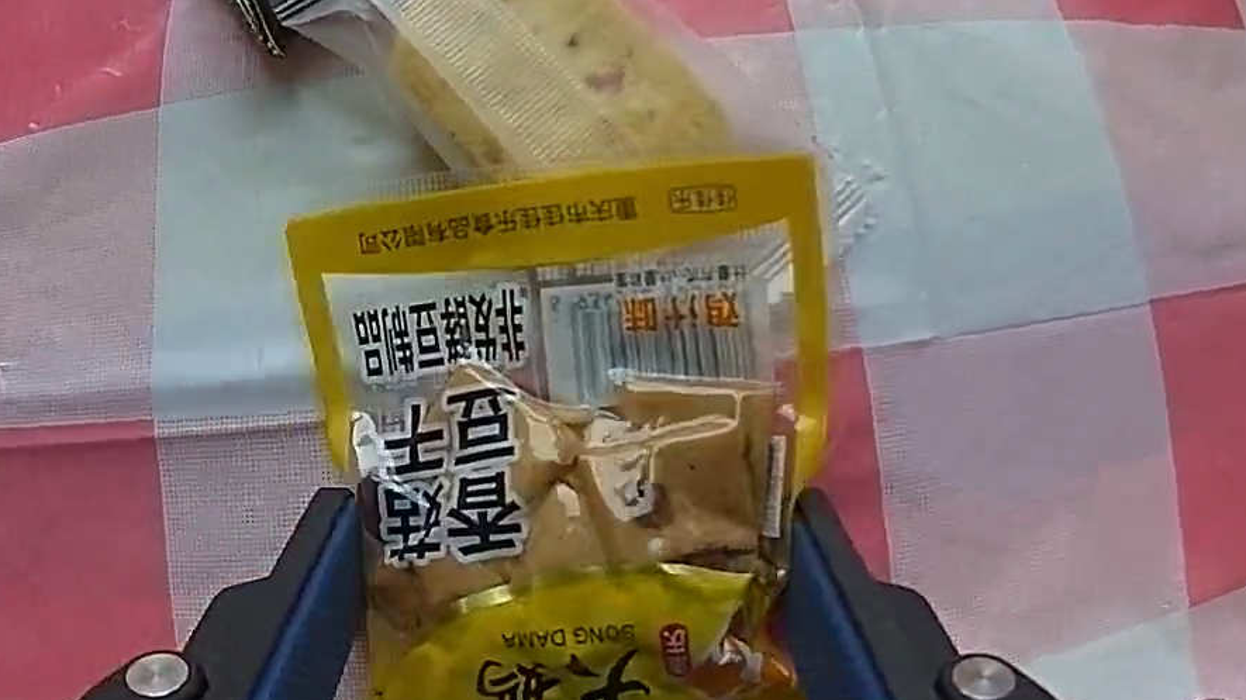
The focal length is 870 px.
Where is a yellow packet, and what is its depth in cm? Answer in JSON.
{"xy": [568, 376], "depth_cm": 11.1}
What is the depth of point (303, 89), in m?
0.141
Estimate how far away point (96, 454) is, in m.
0.127
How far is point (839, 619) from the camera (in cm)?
8.8
